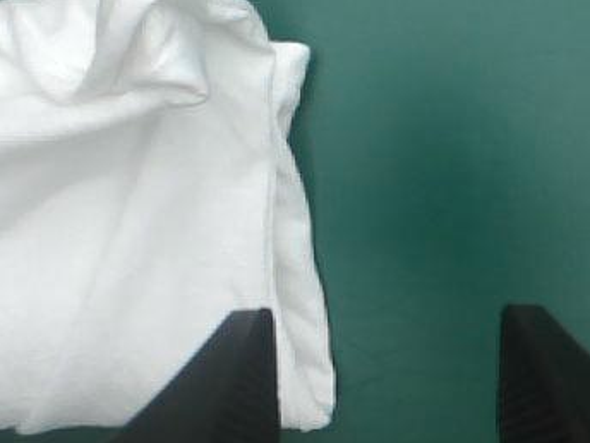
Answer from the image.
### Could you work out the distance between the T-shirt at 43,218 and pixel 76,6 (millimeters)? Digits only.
78

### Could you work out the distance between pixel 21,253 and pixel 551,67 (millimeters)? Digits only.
168

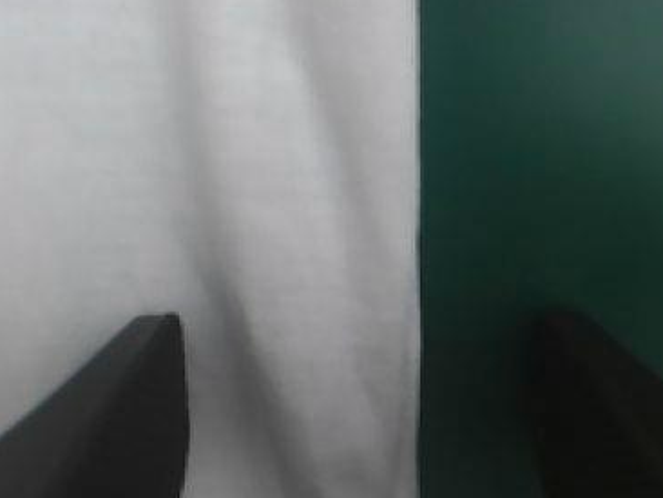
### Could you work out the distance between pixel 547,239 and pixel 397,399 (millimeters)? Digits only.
31

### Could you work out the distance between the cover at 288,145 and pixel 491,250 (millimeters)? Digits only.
30

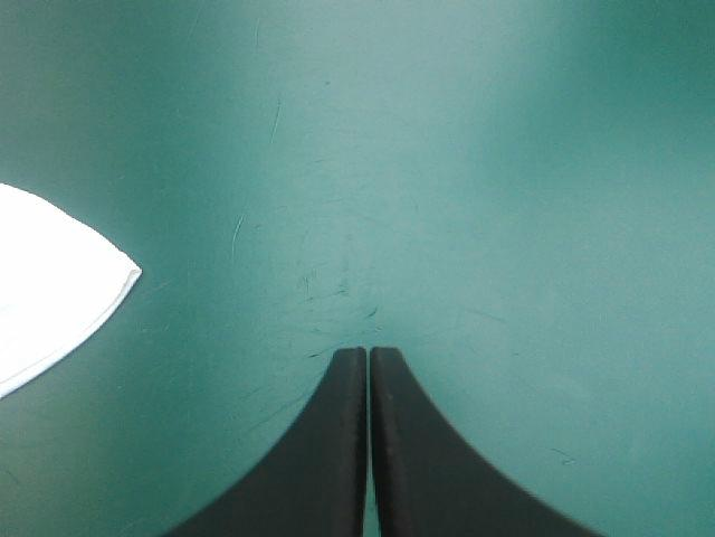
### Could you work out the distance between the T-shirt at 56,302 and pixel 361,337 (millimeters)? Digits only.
192

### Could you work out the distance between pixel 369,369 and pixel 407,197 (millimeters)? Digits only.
255

